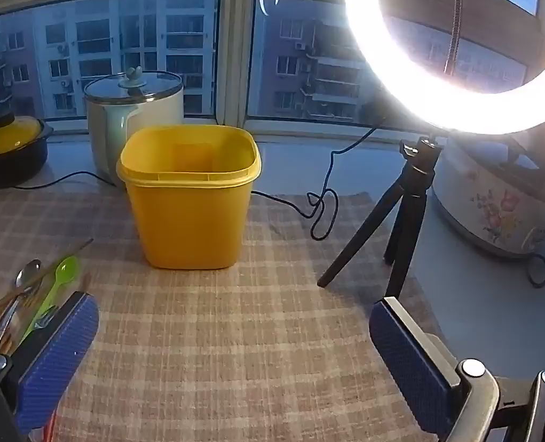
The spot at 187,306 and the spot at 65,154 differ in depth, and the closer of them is the spot at 187,306.
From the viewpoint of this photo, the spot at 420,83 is 247mm away.
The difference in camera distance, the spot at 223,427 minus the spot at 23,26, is -214mm.
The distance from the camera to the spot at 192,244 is 350mm.
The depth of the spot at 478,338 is 340mm.
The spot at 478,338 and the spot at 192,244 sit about 373mm from each other.
